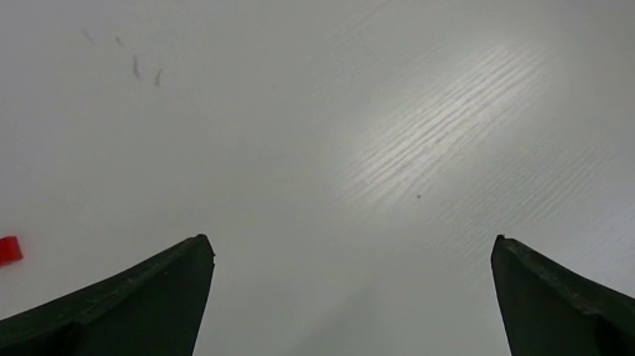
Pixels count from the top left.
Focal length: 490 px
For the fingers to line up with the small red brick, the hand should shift 23.2 centimetres left.
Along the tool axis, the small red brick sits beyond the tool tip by 9.1 centimetres.
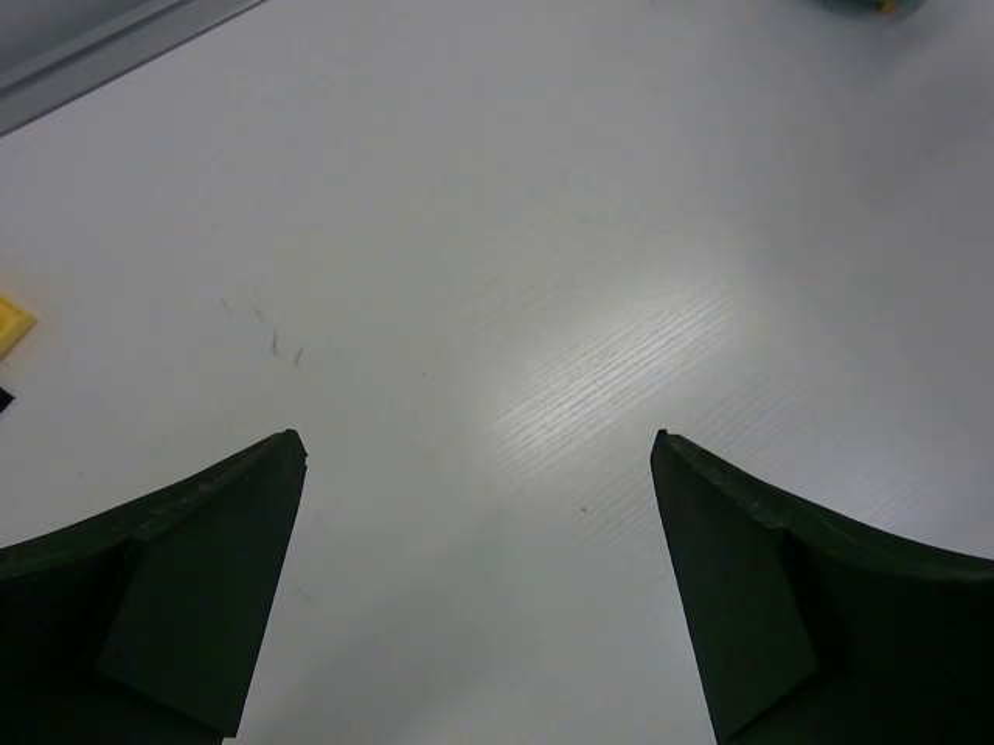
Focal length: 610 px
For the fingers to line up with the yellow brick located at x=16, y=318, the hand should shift 28.4 centimetres left.
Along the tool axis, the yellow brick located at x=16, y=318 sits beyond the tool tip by 17.9 centimetres.
